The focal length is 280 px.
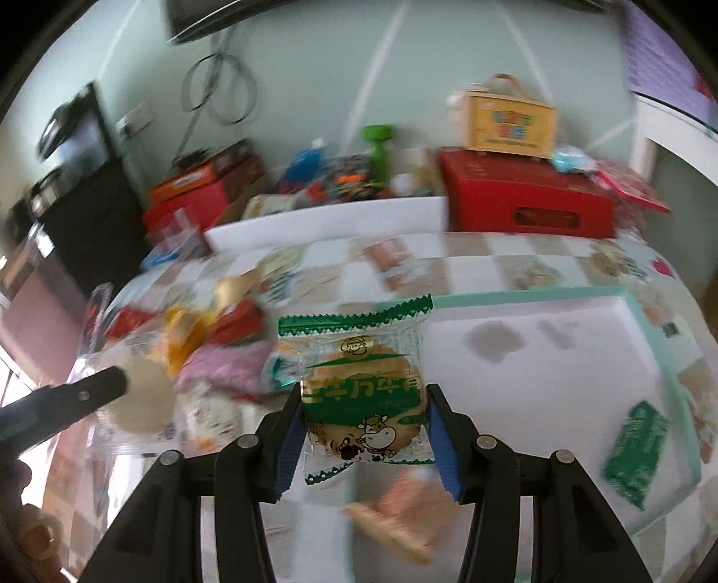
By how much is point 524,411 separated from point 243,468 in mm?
200

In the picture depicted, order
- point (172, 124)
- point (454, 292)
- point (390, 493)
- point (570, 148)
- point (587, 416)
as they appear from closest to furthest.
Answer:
point (390, 493) < point (587, 416) < point (454, 292) < point (570, 148) < point (172, 124)

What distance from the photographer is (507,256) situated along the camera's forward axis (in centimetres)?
30.6

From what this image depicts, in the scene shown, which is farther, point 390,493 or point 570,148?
point 570,148

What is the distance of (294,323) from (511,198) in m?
0.43

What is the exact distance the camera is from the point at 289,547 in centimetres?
14.1

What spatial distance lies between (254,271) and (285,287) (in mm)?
72

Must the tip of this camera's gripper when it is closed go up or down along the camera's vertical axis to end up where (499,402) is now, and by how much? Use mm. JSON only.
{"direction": "down", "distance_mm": 32}

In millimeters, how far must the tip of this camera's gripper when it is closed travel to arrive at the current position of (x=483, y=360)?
137

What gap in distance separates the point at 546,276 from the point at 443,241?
5.53 inches

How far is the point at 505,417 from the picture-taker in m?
0.18

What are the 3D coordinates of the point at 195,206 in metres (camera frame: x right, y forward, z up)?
(-0.385, 0.513, 0.251)

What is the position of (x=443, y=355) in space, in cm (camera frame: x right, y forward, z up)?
(6.9, 23.1, -3.5)

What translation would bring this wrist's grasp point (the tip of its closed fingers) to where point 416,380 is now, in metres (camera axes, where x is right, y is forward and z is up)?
(0.019, -0.025, 0.011)

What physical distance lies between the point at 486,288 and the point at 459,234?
109 millimetres

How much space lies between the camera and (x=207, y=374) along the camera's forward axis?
0.22 meters

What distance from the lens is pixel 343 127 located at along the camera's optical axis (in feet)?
1.80

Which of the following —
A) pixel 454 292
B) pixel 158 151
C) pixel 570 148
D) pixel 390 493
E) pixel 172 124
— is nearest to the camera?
pixel 390 493

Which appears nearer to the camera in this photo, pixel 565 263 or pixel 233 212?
pixel 565 263

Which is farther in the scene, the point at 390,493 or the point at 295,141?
the point at 295,141

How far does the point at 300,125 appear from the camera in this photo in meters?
0.55

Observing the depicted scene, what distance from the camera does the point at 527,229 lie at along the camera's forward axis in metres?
0.40

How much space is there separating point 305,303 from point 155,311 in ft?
0.90

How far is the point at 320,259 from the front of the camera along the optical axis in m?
0.35

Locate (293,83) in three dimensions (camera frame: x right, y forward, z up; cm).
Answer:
(-16.6, 46.3, 54.7)

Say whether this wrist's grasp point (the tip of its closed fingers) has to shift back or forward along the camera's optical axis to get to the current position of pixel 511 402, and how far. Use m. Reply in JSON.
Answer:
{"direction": "forward", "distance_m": 0.060}

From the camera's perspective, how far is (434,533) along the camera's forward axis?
112 millimetres
